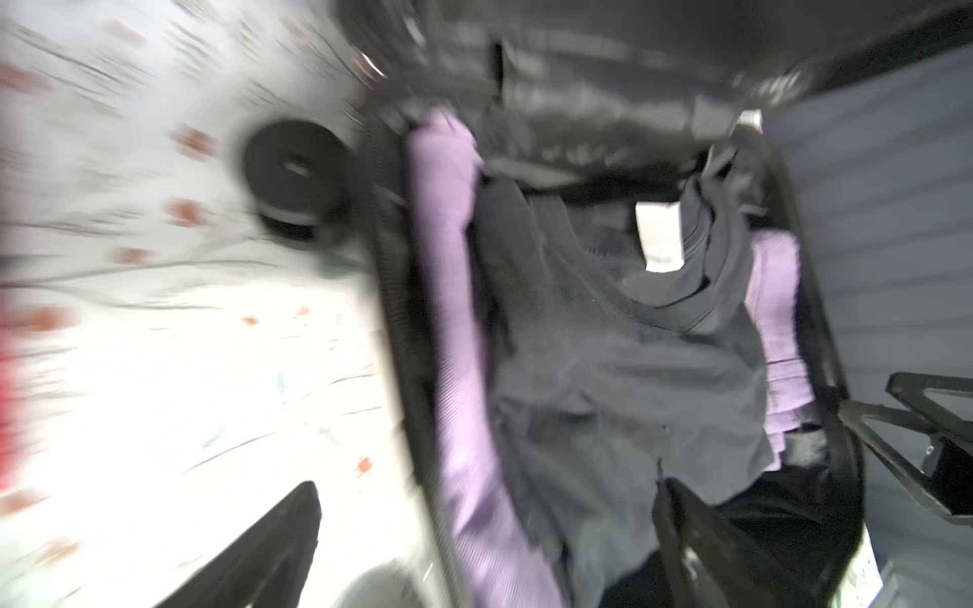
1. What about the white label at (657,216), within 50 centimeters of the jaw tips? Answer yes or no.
yes
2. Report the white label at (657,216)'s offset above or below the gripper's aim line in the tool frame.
up: 3.0 centimeters
